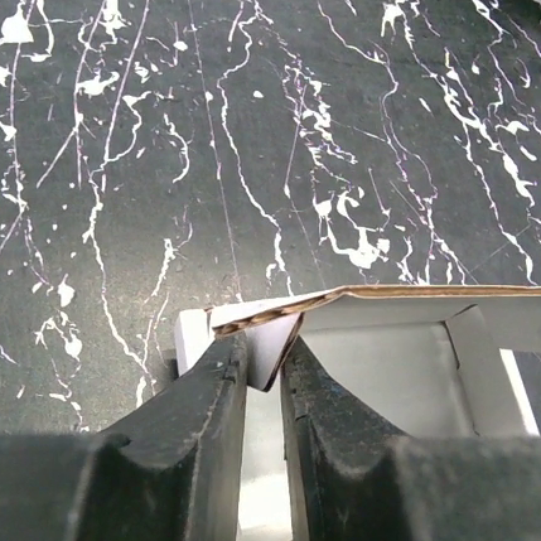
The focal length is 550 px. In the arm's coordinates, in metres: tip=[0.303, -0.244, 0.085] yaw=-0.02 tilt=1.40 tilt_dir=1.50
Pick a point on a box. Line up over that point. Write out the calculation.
Box: pixel (416, 344)
Spot straight below the gripper: (262, 344)
Offset right in the picture ≈ 0.084 m
Offset up in the picture ≈ 0.033 m
Picture right, in the arm's axes = (cos(yaw), sin(yaw)) = (cos(-0.02), sin(-0.02)) = (1.000, -0.020)
Picture up, in the arm's axes = (-sin(yaw), cos(yaw)) = (0.020, 1.000)
Move = offset right × picture right + offset up × picture up = 0.084 × (1.000, -0.020) + 0.033 × (0.020, 1.000) = (0.085, 0.031) m
New position = tip + move = (0.303, -0.244) + (0.085, 0.031) = (0.388, -0.213) m
Distance to move = √(0.085² + 0.031²) = 0.090 m
Lined up before moving (within 0.02 m)? 0.090 ≥ 0.02, so no
